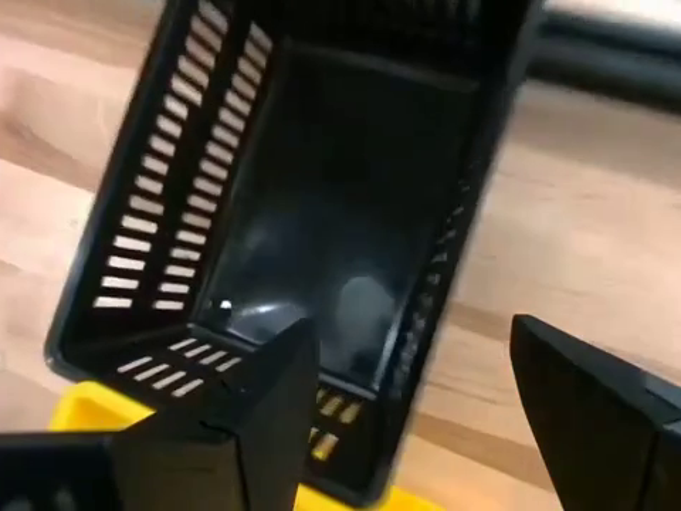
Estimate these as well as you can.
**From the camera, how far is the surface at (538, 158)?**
15.6 centimeters

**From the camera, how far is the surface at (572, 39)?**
15.4 centimeters

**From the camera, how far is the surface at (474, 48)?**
15.3 centimeters

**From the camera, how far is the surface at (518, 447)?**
15.0 centimeters

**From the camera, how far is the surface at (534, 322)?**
9.5 centimeters

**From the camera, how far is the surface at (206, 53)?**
15.5 centimeters

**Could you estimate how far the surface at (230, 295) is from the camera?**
17.8 centimeters

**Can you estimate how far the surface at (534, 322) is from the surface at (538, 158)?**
8.3 centimeters

